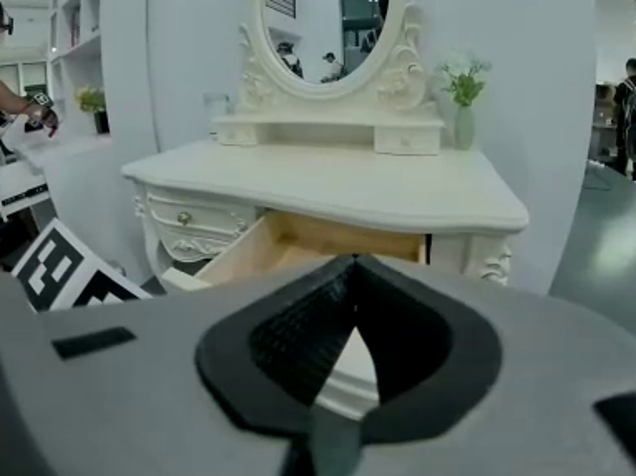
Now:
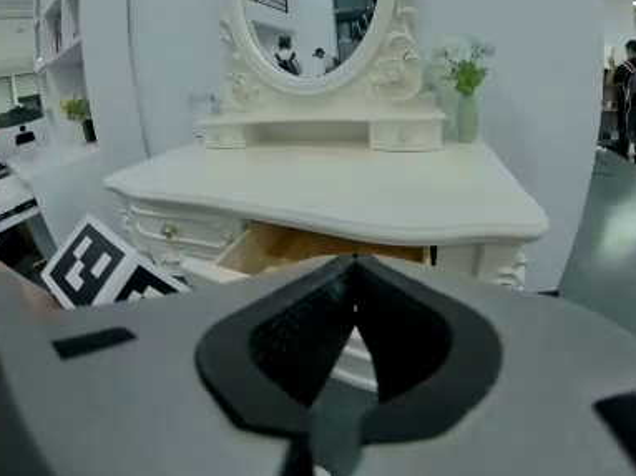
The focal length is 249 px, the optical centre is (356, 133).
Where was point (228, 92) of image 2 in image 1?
[243, 93]
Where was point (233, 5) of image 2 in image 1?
[251, 12]
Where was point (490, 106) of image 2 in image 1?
[486, 118]
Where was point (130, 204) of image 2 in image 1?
[147, 192]
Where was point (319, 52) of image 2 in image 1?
[329, 56]
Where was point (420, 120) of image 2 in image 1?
[422, 127]
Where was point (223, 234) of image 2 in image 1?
[237, 221]
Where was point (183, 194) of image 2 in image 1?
[202, 183]
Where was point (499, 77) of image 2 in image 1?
[495, 92]
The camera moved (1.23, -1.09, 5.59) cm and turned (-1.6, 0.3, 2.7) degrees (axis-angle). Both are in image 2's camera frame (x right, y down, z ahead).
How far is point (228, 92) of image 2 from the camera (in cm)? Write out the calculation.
Match in image 1: (243, 93)
Lens distortion: too large to triangulate
Depth by eye ≈ 79.7 cm
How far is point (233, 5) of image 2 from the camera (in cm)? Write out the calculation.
Match in image 1: (251, 12)
Lens distortion: too large to triangulate
Depth by eye ≈ 72.2 cm
